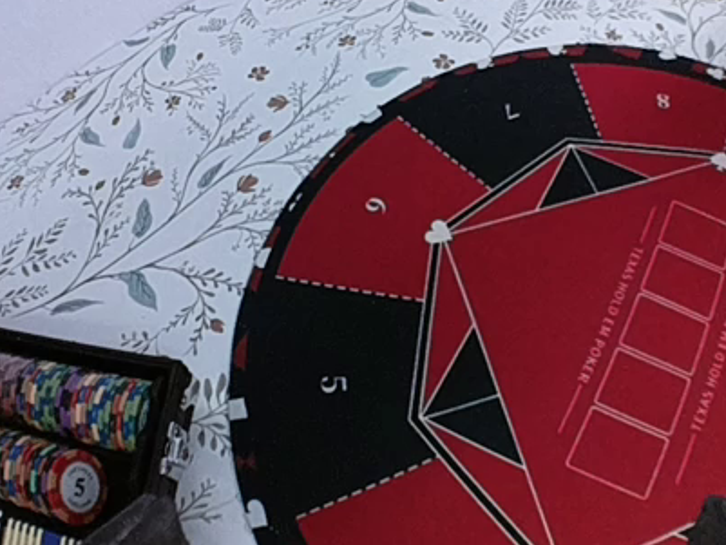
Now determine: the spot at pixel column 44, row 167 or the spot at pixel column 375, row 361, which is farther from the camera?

The spot at pixel column 44, row 167, by depth.

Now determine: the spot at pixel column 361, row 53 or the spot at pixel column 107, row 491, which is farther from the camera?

The spot at pixel column 361, row 53, by depth.

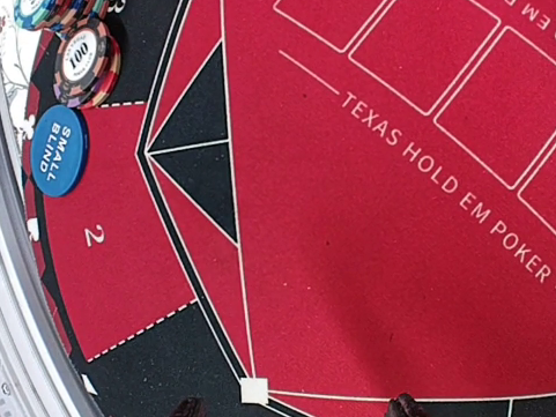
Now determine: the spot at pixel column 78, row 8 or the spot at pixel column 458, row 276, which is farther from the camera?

The spot at pixel column 78, row 8, by depth.

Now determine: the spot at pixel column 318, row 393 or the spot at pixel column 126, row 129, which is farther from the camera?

The spot at pixel column 126, row 129, by depth.

